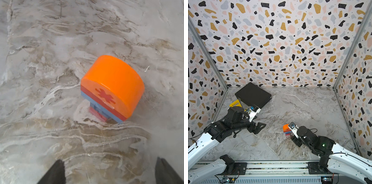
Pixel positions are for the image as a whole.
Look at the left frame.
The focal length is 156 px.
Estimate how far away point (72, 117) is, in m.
0.253
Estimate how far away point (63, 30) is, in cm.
30.8
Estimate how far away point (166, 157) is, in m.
0.256
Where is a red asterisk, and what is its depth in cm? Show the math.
Position in the image: (105, 96)
Endpoints: (95, 88), (115, 103)
Span in the image = √((115 − 95)² + (103 − 88)²) = 25 px
Real span ≈ 2.4 cm
Depth = focal length × real span ÷ span in the image = 156 × 2.4 ÷ 25 = 15.0 cm
